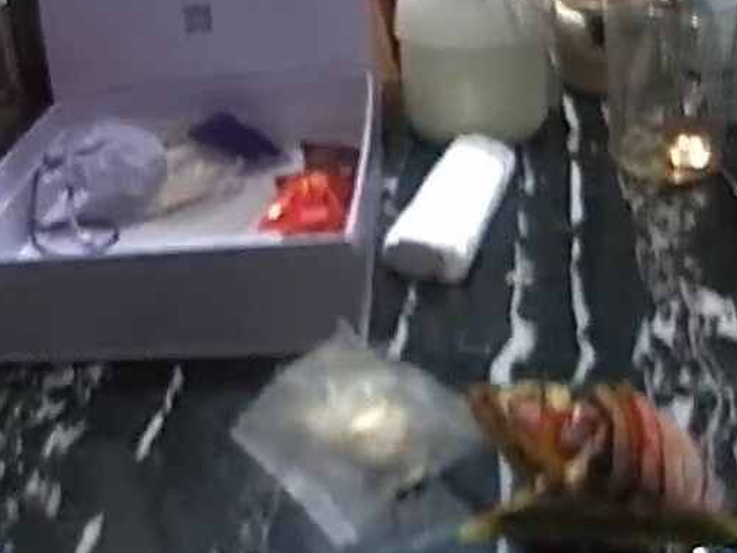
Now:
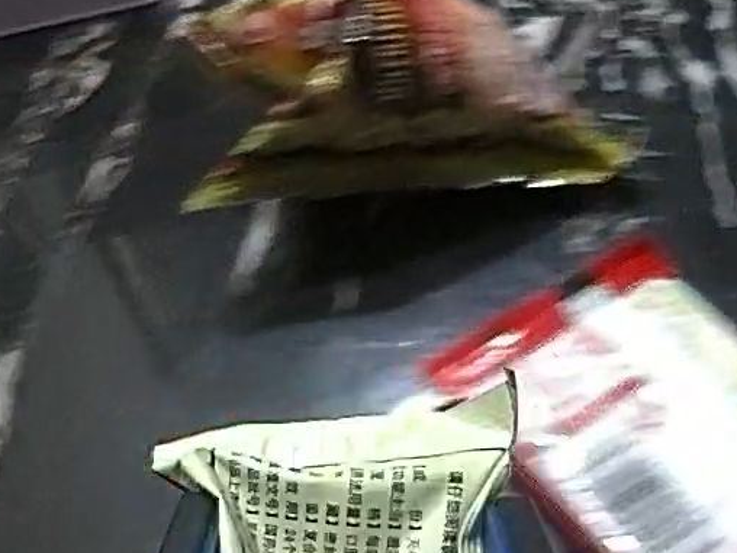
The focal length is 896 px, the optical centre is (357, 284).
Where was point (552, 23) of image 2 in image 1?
[691, 408]
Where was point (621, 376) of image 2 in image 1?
out of view
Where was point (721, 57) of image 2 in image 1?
out of view
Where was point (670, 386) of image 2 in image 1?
out of view
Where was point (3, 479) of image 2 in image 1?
out of view
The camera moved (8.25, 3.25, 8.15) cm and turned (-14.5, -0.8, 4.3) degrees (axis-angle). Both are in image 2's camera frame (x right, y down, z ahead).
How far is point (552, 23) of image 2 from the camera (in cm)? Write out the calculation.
In image 1: (691, 408)
Lens distortion: too large to triangulate
Estimated depth ≈ 26.8 cm
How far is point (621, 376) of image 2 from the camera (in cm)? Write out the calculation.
In image 1: out of view, so can't triangulate
Estimated depth ≈ 16.4 cm
